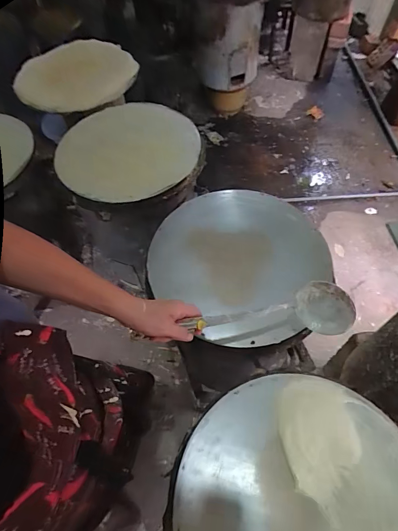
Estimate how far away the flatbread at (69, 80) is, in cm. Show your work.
Opposite edges: (18, 98), (133, 57)
True size ≈ 41.8 cm
Apparent size = √((133 − 18)² + (98 − 57)²) = 122 px
Focal length ≈ 340 px
Distance from the camera = focal length × true size / apparent size = 340 × 41.8 / 122 = 116.5 cm
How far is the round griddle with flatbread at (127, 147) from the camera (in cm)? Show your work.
Opposite edges: (55, 171), (200, 135)
True size ≈ 41.2 cm
Apparent size = √((200 − 55)² + (171 − 135)²) = 149 px
Distance from the camera = focal length × true size / apparent size = 340 × 41.2 / 149 = 94.0 cm
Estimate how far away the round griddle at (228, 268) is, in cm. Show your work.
Opposite edges: (147, 268), (333, 268)
True size ≈ 41.1 cm
Apparent size = 333 − 147 = 186 px
Distance from the camera = focal length × true size / apparent size = 340 × 41.1 / 186 = 75.1 cm
